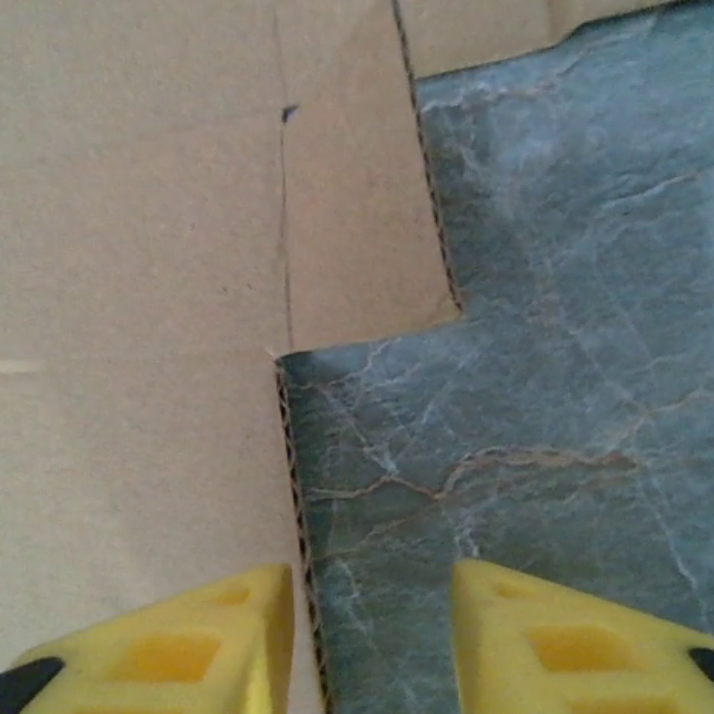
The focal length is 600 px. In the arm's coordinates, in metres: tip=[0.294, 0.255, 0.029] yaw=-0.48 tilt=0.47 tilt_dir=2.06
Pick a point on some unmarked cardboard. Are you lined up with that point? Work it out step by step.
Unmarked cardboard: at (110, 233)
Where the gripper would land: (395, 552)
Error right in the image: about -0.056 m
Error up in the image: about 0.054 m
Image right, in the arm's axes = (cos(yaw), sin(yaw)) = (cos(-0.48), sin(-0.48)) = (0.887, -0.462)
Image up, in the arm's axes = (-sin(yaw), cos(yaw)) = (0.462, 0.887)
Move = error right * image right + error up * image up = -0.056 * (0.887, -0.462) + 0.054 * (0.462, 0.887) = (-0.025, 0.074) m
Goal = tip + move = (0.294, 0.255) + (-0.025, 0.074) = (0.269, 0.329) m
Distance to move = sqrt((-0.025)^2 + 0.074^2) = 0.078 m
Lined up (within 0.02 m)? 0.078 >= 0.02, so no
